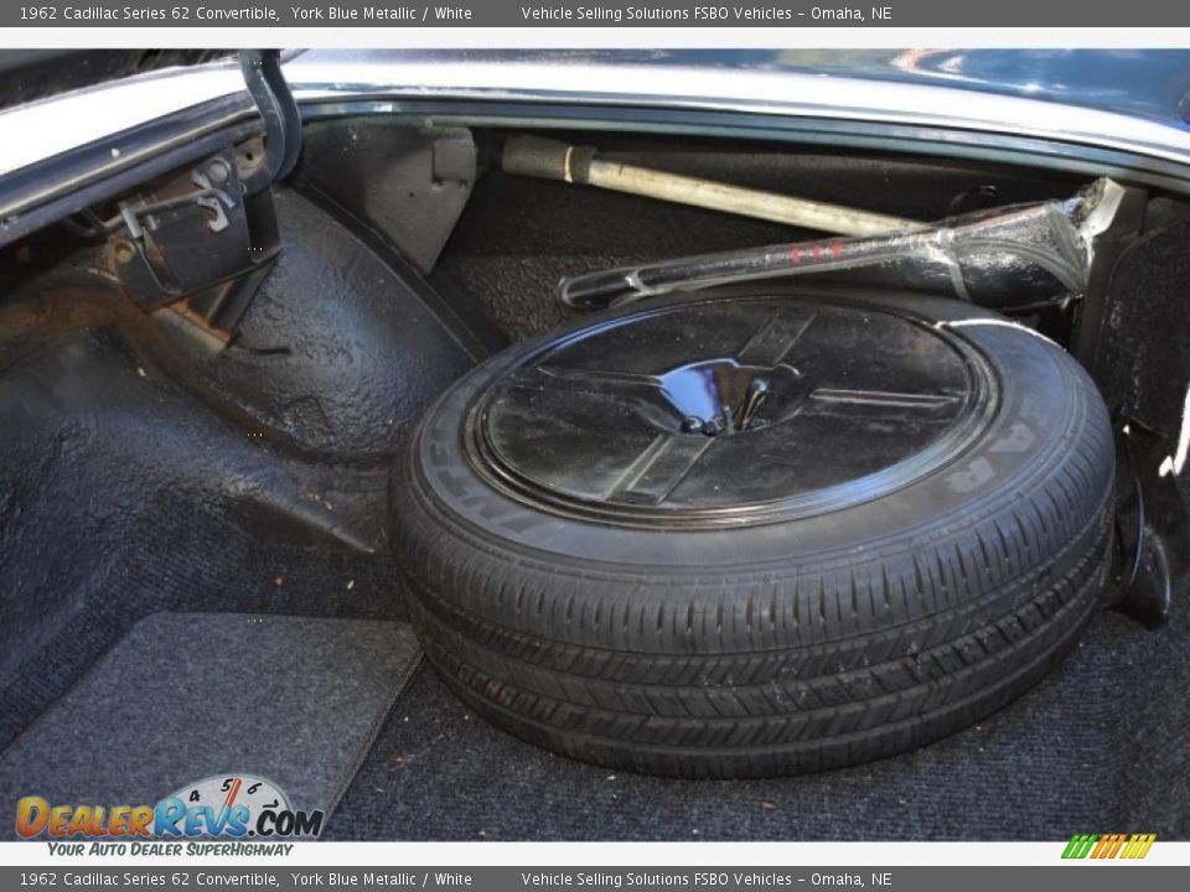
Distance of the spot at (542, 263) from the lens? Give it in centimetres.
It's about 268.6 centimetres away.

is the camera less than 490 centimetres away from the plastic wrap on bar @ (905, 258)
Yes.

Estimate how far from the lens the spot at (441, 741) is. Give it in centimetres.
Looks like 207.5 centimetres.

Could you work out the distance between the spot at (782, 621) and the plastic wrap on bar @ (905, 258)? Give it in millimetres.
About 615 millimetres.

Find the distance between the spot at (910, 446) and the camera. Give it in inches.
Maybe 78.2 inches.

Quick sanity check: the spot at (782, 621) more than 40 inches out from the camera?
Yes.

